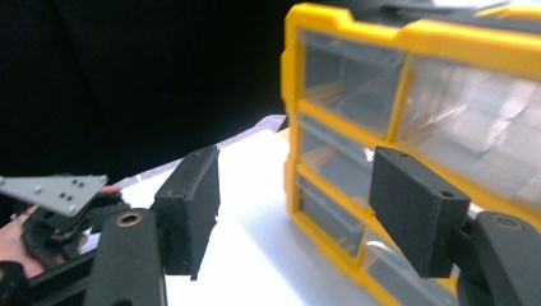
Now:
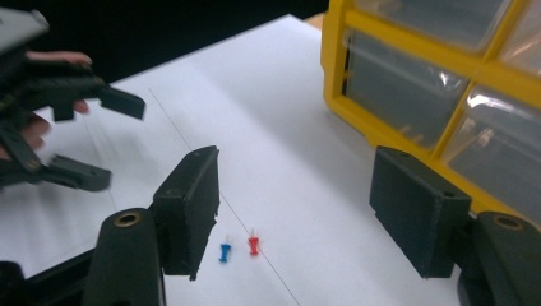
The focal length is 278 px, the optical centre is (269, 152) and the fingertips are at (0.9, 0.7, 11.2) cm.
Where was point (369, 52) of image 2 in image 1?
[312, 193]
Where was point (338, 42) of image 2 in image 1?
[293, 181]
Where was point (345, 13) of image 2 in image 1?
[296, 165]
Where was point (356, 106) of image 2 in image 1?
[309, 220]
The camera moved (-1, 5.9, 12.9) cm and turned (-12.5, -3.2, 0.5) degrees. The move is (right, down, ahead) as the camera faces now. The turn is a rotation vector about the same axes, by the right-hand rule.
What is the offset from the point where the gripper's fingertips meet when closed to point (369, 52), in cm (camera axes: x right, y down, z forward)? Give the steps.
Match in image 1: (312, 193)
Lens distortion: small
Without the rotation = (312, 193) rotated by (12.5, 3.2, -0.5) degrees = (328, 132)
Parallax in y = 132 − 52 = 80 px
Pixels from centre = 132 − 152 = -20 px
Depth = (focal length × move down − pixels from centre × move ahead) ÷ parallax = (278 × 5.9 − (-20) × 12.9) ÷ 80 = (1640.2 − (-258)) ÷ 80 = 1898.2 ÷ 80 = 23.7 cm
Right of the camera = (x − centre x) × depth ÷ focal length = (369 − 269) × 23.7 ÷ 278 = 8.5 cm
Down from the camera = (y − centre y) × depth ÷ focal length = (52 − 152) × 23.7 ÷ 278 = -8.5 cm
From the fingertips = (right, down, depth) − fingertips = (8.5, -8.5, 23.7) − (0.9, 0.7, 11.2) = (7.6, -9.2, 12.5) cm
Between the fingers? no
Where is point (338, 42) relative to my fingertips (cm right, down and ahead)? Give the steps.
Match in image 1: (293, 181)
Lens distortion: small
Without the rotation = (293, 181) rotated by (12.5, 3.2, -0.5) degrees = (309, 120)
Parallax in y = 120 − 42 = 78 px
Pixels from centre = 120 − 152 = -32 px
Depth = (focal length × move down − pixels from centre × move ahead) ÷ parallax = (278 × 5.9 − (-32) × 12.9) ÷ 78 = (1640.2 − (-412.8)) ÷ 78 = 2053 ÷ 78 = 26.3 cm
Right of the camera = (x − centre x) × depth ÷ focal length = (338 − 269) × 26.3 ÷ 278 = 6.5 cm
Down from the camera = (y − centre y) × depth ÷ focal length = (42 − 152) × 26.3 ÷ 278 = -10.4 cm
From the fingertips = (right, down, depth) − fingertips = (6.5, -10.4, 26.3) − (0.9, 0.7, 11.2) = (5.6, -11.1, 15.1) cm
Between the fingers? no
